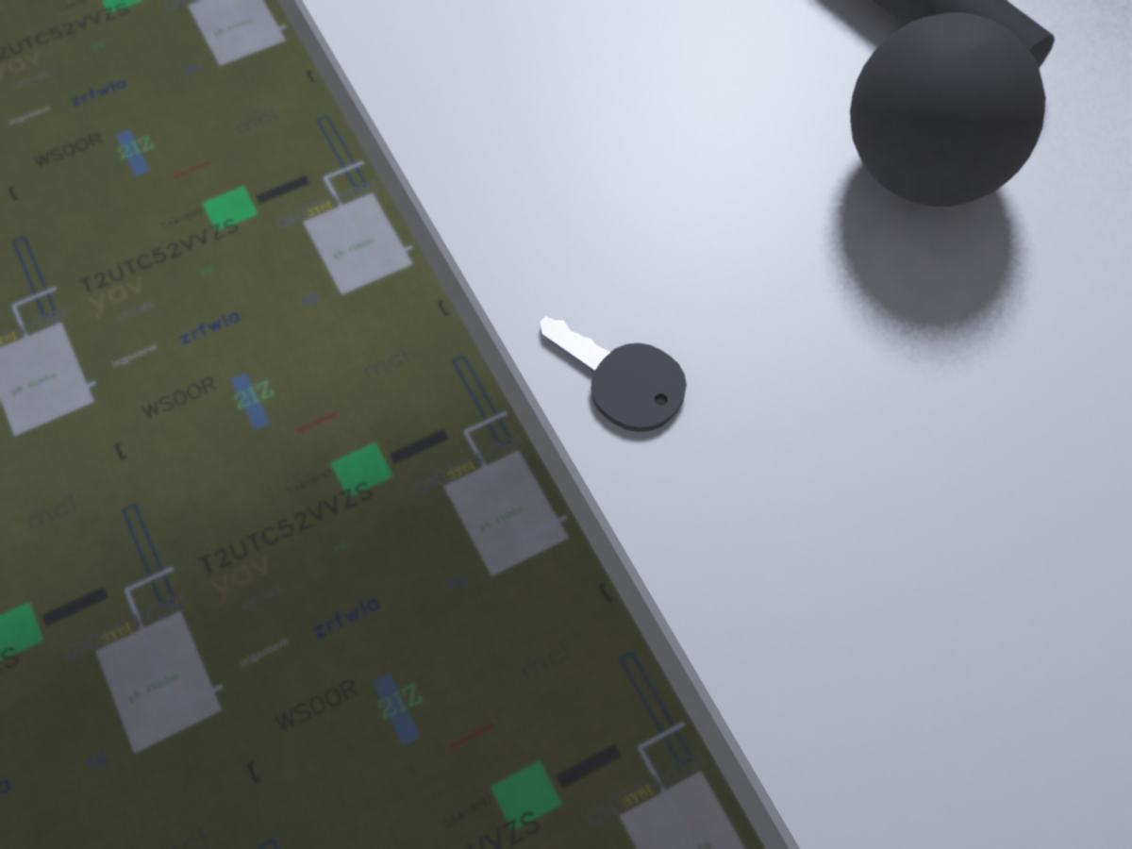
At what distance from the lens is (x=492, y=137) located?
0.418 meters

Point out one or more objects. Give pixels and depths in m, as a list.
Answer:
- key [624,378]: 0.374 m

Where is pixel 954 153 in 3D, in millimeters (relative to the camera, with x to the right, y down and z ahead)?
(111, -77, 365)

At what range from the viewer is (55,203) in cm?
145.2

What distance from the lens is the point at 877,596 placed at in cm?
34.8

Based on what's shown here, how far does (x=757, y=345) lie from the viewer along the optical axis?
383mm

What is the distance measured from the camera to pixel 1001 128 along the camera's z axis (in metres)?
0.362

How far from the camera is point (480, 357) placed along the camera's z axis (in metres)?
1.364

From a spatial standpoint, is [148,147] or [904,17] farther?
[148,147]

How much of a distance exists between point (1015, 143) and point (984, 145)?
1.1cm

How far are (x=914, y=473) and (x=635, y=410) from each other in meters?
0.081

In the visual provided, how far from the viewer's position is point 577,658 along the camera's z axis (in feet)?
3.998

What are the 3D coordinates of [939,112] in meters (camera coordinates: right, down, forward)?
(0.105, -0.088, 0.361)

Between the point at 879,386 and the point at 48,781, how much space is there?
102.7cm

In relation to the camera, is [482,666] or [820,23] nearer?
[820,23]

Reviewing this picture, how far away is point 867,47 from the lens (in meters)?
0.435

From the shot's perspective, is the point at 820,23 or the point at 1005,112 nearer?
the point at 1005,112

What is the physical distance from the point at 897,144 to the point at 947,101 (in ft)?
0.060
